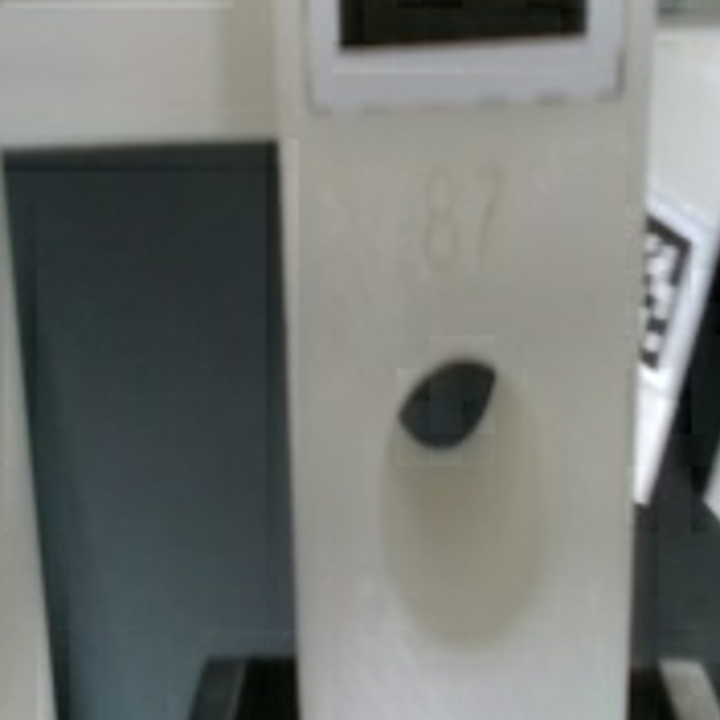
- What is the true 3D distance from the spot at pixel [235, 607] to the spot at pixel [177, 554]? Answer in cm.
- 1.9 centimetres
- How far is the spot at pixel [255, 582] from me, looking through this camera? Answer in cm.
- 20.0 centimetres
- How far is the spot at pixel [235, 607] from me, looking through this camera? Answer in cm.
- 20.1 centimetres
